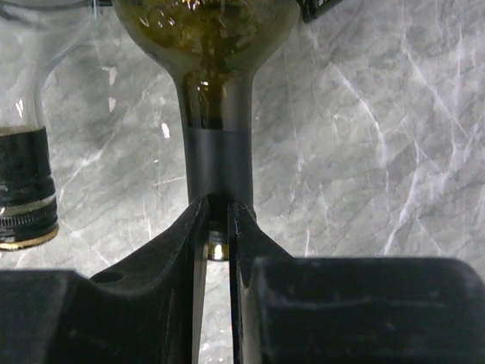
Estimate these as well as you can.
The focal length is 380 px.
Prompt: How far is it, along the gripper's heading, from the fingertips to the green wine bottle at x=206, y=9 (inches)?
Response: approx. 1.4 inches

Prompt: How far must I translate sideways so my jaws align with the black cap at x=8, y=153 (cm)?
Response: 8.1 centimeters to the left

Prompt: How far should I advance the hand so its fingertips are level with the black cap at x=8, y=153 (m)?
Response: approx. 0.013 meters

